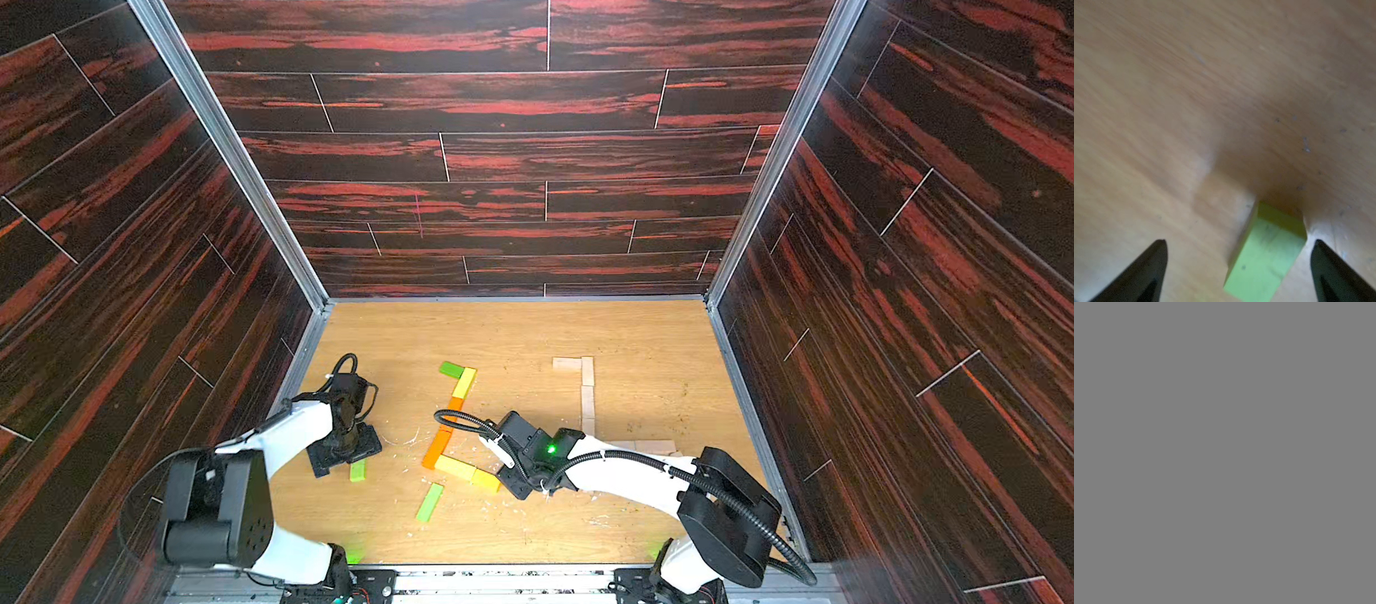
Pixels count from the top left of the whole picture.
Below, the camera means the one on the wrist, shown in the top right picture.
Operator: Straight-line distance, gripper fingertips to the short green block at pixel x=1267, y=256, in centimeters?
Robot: 2.0
